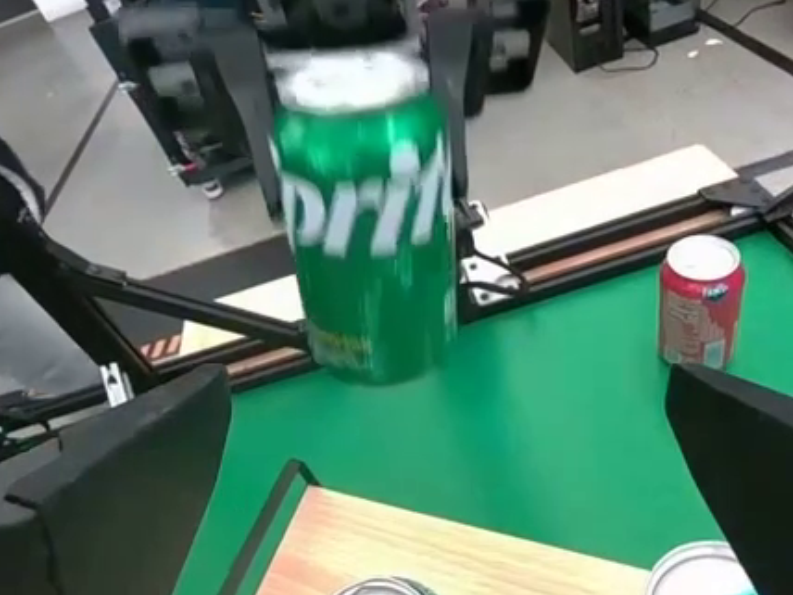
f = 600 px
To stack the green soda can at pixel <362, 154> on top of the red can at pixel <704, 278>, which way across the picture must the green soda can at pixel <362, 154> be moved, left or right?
right
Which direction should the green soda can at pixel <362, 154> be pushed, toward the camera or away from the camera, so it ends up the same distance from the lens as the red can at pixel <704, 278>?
away from the camera
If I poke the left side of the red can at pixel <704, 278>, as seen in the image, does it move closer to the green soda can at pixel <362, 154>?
no
